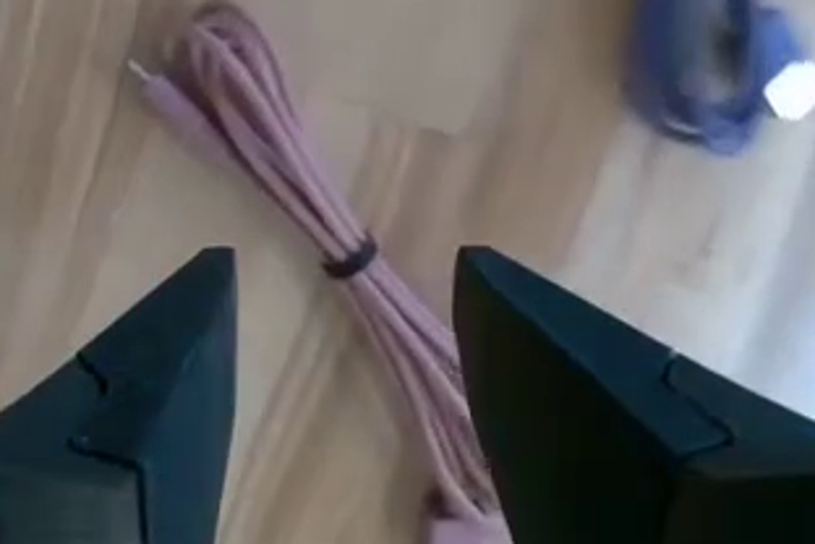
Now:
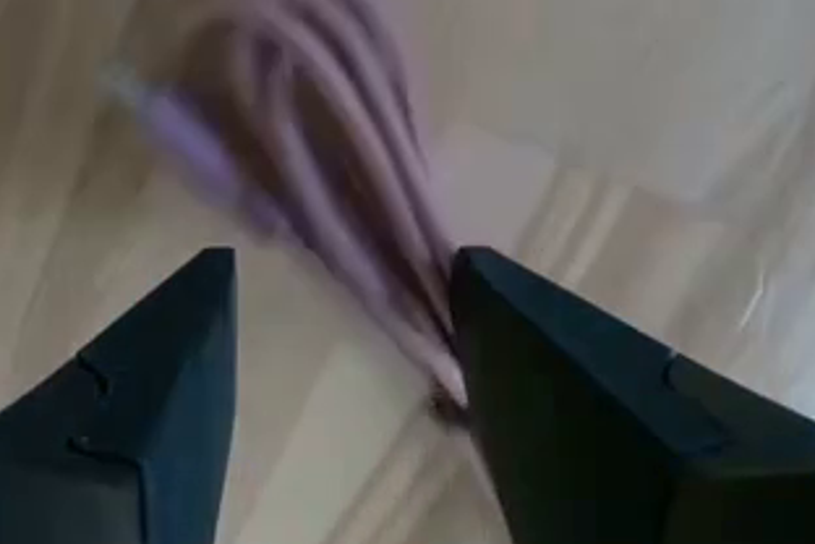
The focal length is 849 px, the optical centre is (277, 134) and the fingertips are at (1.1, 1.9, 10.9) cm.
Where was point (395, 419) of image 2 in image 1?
[305, 298]
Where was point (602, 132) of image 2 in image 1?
[395, 95]
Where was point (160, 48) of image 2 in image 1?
[154, 55]
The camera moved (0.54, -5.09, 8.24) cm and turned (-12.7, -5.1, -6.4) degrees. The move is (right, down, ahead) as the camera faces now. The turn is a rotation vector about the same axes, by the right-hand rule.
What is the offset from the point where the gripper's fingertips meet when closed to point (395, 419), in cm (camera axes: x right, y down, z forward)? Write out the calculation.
Match in image 1: (305, 298)
Lens distortion: small
Without the rotation = (305, 298) rotated by (12.7, 5.1, 6.4) degrees = (372, 115)
Parallax in y = 115 - 419 = -304 px
Pixels from centre = 115 - 134 = -19 px
Depth = (focal length × move down - pixels from centre × move ahead) / parallax = (849 × (-5.09) - (-19) × 8.24) / (-304) = (-4321.41 - (-156.56)) / (-304) = -4164.85 / (-304) = 13.7 cm
Right of the camera = (x - centre x) × depth / focal length = (395 - 277) × 13.7 / 849 = 1.9 cm
Down from the camera = (y - centre y) × depth / focal length = (419 - 134) × 13.7 / 849 = 4.6 cm
From the fingertips = (right, down, depth) - fingertips = (1.9, 4.6, 13.7) - (1.1, 1.9, 10.9) = (0.8, 2.7, 2.8) cm
Between the fingers? no
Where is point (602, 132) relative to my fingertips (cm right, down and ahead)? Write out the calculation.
Match in image 1: (395, 95)
Lens distortion: small
Without the rotation = (395, 95) rotated by (12.7, 5.1, 6.4) degrees = (494, -82)
Parallax in y = -82 - 132 = -214 px
Pixels from centre = -82 - 134 = -216 px
Depth = (focal length × move down - pixels from centre × move ahead) / parallax = (849 × (-5.09) - (-216) × 8.24) / (-214) = (-4321.41 - (-1779.84)) / (-214) = -2541.57 / (-214) = 11.9 cm
Right of the camera = (x - centre x) × depth / focal length = (602 - 277) × 11.9 / 849 = 4.6 cm
Down from the camera = (y - centre y) × depth / focal length = (132 - 134) × 11.9 / 849 = 0.0 cm
From the fingertips = (right, down, depth) - fingertips = (4.6, 0.0, 11.9) - (1.1, 1.9, 10.9) = (3.5, -1.9, 1.0) cm
Between the fingers? no
